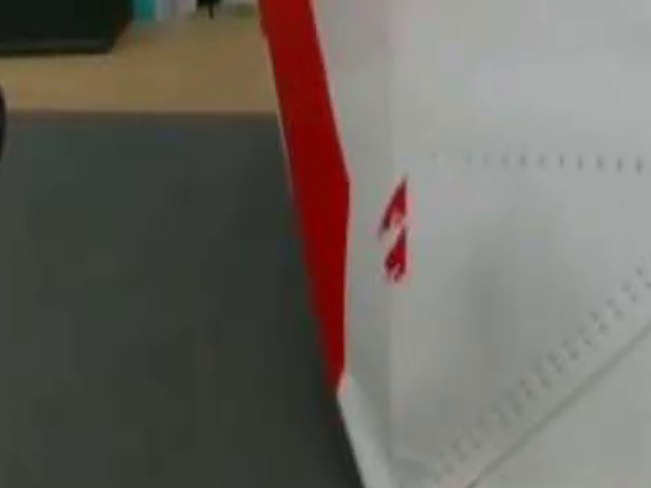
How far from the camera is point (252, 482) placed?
0.293m

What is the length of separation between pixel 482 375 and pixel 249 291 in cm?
16.9

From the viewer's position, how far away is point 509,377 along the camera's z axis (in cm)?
24.6

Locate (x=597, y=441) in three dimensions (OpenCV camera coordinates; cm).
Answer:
(7.7, 4.2, 24.9)

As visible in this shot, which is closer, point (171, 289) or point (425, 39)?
point (425, 39)

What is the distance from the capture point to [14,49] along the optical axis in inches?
28.66

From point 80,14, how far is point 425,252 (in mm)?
565

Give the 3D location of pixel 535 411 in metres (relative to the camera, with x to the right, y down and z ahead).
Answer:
(0.060, 0.035, 0.247)

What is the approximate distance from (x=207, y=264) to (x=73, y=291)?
65 millimetres

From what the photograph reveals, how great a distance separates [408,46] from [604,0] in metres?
0.051

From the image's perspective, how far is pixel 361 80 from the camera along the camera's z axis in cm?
23.9

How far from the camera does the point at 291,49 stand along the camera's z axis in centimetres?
26.6

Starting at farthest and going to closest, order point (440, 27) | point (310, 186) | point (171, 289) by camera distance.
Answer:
1. point (171, 289)
2. point (310, 186)
3. point (440, 27)

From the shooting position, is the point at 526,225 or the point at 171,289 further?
the point at 171,289

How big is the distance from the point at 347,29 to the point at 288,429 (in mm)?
126

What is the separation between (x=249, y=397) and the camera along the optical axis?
329 millimetres

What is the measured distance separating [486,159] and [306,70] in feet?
0.206

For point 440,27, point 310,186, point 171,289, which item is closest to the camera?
point 440,27

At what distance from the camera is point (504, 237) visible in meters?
0.235

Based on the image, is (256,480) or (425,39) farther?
(256,480)

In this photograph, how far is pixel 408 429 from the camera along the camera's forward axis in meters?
0.255

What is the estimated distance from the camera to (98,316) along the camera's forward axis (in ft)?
1.241

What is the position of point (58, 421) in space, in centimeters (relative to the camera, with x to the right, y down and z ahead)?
(-10.2, 5.0, 31.8)
